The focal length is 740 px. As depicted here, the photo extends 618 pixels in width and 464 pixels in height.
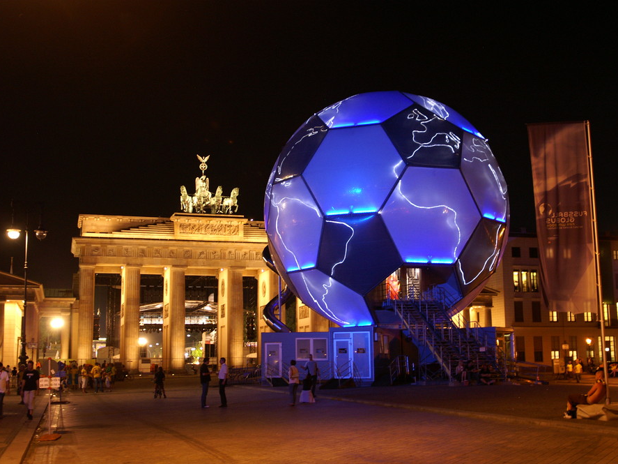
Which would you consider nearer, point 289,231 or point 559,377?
point 289,231

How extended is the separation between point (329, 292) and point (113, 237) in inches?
1870

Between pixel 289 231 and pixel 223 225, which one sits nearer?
pixel 289 231

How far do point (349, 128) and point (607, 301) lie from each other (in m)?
31.1

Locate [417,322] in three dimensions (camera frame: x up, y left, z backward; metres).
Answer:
(-3.16, -3.82, -26.09)

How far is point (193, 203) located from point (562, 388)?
2064 inches

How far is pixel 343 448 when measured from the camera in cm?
1176

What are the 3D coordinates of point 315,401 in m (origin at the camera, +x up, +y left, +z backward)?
(-4.91, -0.20, -21.52)

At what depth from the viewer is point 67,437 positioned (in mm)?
15023

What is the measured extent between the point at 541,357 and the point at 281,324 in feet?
119

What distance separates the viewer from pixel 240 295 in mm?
70791

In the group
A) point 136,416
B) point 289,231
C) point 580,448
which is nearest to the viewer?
point 580,448

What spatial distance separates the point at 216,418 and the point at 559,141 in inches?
396

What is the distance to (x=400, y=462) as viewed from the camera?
10.3m

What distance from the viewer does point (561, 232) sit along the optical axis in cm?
1589

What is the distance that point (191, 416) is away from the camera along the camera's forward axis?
18600 mm

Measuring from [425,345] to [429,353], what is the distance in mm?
664

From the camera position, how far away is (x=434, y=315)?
85.1 feet

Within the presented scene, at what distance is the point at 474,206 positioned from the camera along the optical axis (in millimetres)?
23298

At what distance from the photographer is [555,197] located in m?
16.2

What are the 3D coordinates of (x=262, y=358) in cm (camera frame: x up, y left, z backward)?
(-514, 190, -3028)

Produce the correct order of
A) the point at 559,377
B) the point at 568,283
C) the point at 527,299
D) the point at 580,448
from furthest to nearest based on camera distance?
the point at 527,299 → the point at 559,377 → the point at 568,283 → the point at 580,448

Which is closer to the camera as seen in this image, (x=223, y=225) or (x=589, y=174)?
(x=589, y=174)
